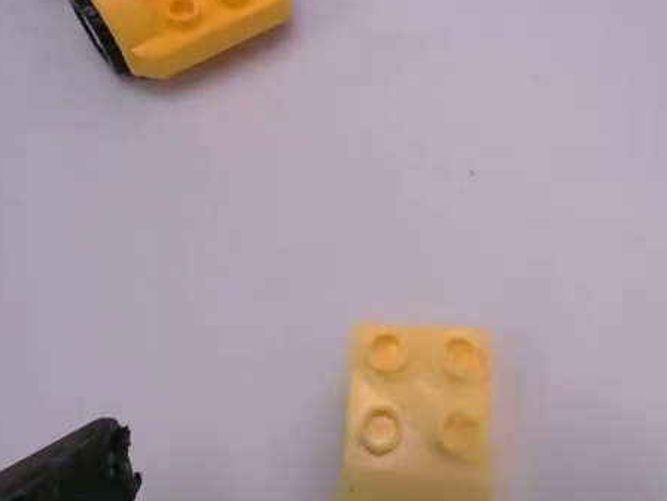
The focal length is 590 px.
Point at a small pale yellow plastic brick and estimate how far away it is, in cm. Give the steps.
Pixel: (420, 437)
Edge pixels: (344, 440), (490, 443)
Span in pixels = √((490 − 344)² + (443 − 440)²) = 146 px
Actual span ≈ 3.0 cm
Distance = focal length × actual span ÷ span in pixels = 590 × 3.0 ÷ 146 = 12.1 cm
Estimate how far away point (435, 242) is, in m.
0.165
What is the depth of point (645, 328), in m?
0.161
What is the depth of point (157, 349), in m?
0.144
